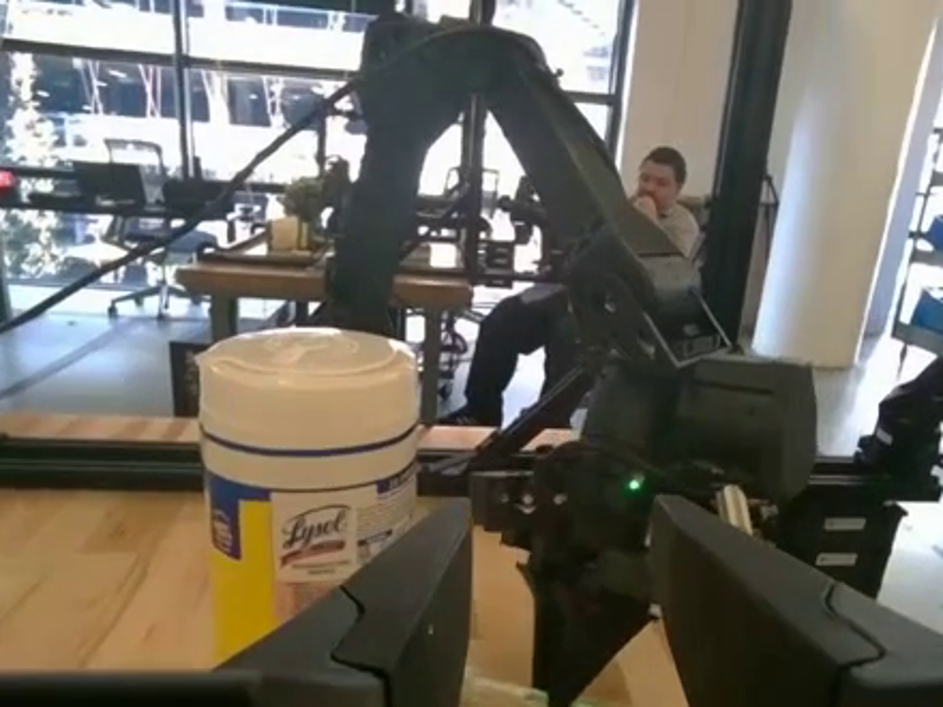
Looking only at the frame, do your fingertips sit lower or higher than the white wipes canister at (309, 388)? lower
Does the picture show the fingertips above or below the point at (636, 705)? above
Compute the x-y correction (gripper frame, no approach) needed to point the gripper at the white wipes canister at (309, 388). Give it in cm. left: 9.7 centimeters, down: 4.8 centimeters
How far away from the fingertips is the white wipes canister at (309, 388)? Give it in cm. 22.0 centimeters
